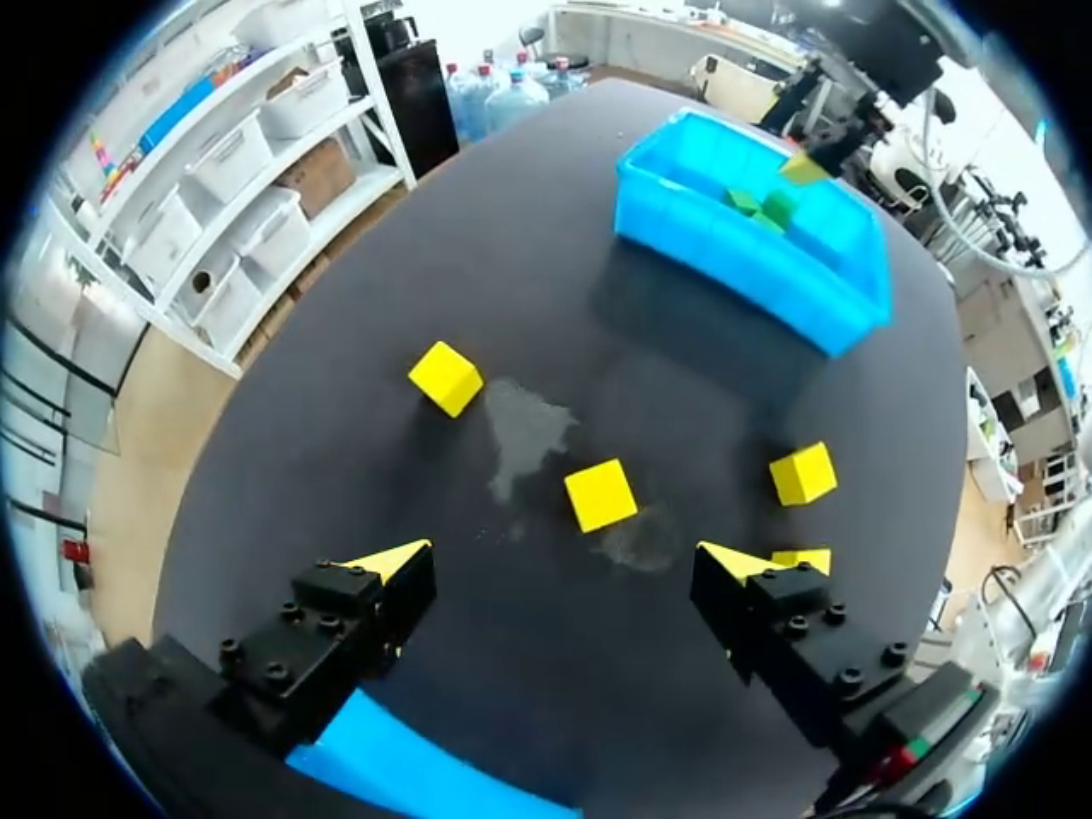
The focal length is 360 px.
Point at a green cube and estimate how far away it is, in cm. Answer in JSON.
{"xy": [778, 205], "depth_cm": 25.3}
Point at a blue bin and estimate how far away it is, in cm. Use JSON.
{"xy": [816, 273], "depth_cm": 18.5}
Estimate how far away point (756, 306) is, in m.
0.252
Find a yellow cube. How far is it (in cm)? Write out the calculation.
Pixel: (601, 495)
Edges: (591, 469), (610, 523)
Size in pixels = sqrt((610 - 591)^2 + (523 - 469)^2) = 57 px
Real size ≈ 3.0 cm
Distance from the camera = focal length * real size / size in pixels = 360 * 3.0 / 57 = 18.9 cm
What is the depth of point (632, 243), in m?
0.271
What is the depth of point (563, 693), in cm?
17.1
